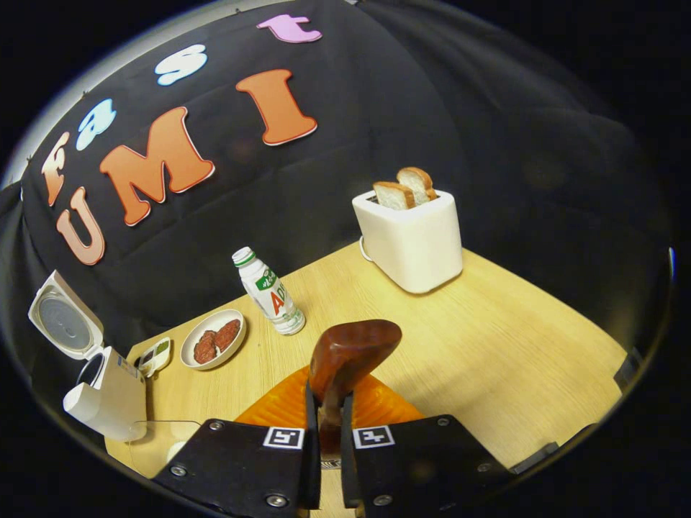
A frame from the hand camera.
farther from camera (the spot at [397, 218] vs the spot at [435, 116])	The spot at [435, 116]
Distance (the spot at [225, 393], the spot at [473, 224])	84 centimetres
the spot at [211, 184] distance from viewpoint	52 centimetres
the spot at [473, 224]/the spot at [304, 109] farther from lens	The spot at [473, 224]
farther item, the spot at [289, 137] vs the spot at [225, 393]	The spot at [289, 137]
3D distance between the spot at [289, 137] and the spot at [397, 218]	43 centimetres
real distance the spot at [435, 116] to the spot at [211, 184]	73 centimetres
